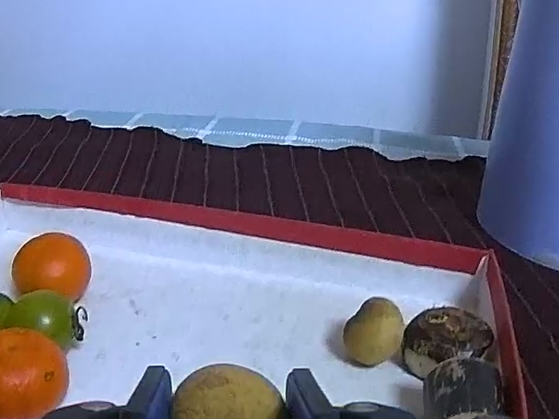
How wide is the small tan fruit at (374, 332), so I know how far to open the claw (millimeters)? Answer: ~28 millimetres
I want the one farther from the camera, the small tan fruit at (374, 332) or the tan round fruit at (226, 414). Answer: the small tan fruit
